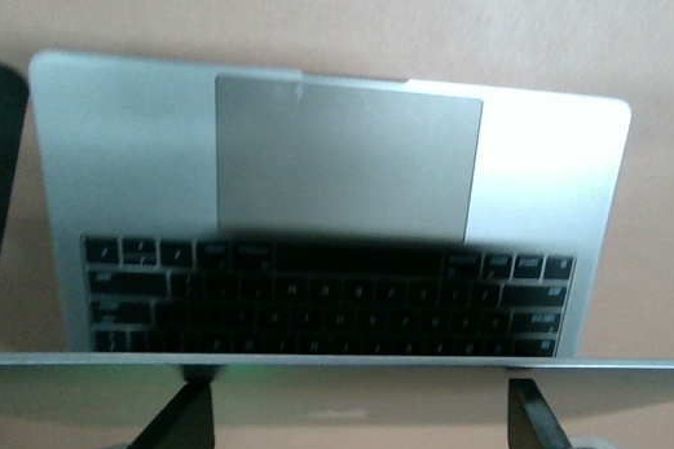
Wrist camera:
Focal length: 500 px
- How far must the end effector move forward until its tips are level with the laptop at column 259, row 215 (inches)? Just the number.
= 4.3
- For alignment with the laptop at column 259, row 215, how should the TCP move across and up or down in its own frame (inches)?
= 2.4 left; 1.8 up
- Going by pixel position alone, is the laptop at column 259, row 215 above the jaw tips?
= yes
